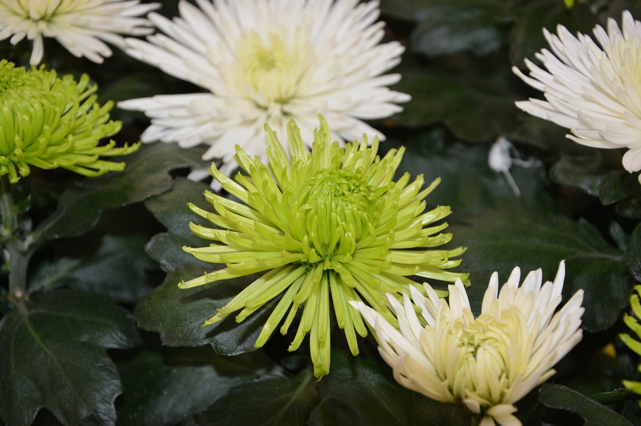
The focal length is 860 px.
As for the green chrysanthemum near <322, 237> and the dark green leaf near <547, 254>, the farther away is the dark green leaf.
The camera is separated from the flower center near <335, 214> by 29.7 cm.
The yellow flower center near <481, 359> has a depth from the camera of 27.2 cm.
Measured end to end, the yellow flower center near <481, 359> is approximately 2.9 cm.
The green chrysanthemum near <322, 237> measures 9.4 cm across.
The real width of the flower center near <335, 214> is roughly 3.6 cm.
